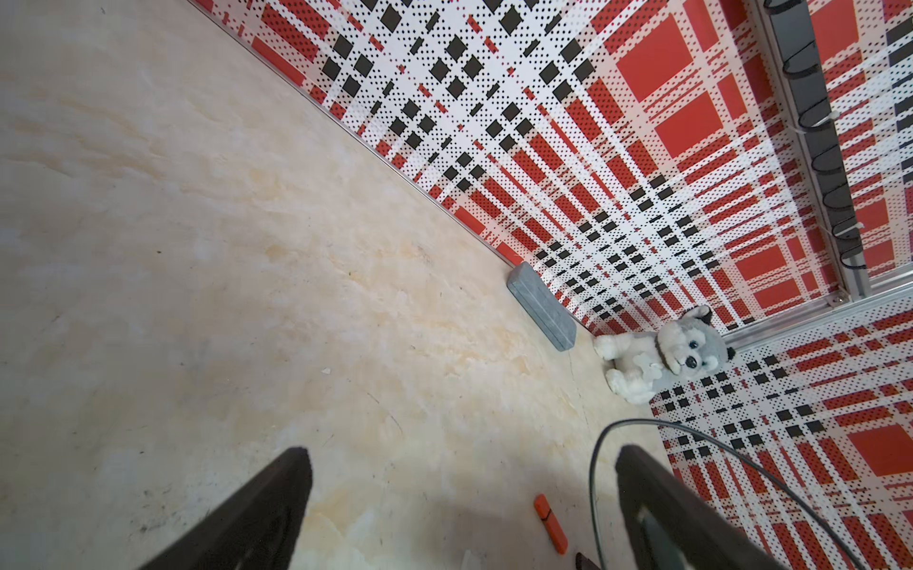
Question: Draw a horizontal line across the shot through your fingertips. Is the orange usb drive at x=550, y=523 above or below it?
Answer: Below.

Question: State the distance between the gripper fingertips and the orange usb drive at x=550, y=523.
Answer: 356 millimetres.

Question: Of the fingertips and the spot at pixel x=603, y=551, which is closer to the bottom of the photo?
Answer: The spot at pixel x=603, y=551.

